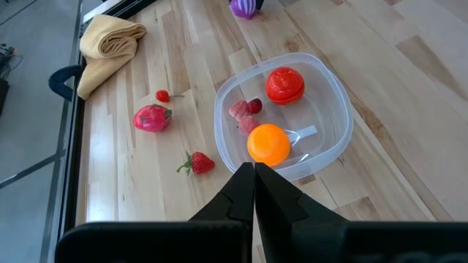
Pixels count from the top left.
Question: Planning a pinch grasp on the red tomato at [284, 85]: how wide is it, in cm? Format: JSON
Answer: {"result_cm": 5.1}

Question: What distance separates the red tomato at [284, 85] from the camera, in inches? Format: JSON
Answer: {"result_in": 12.1}

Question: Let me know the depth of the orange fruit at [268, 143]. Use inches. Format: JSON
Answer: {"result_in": 11.2}

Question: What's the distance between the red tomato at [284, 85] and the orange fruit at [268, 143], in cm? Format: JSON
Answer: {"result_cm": 8.2}

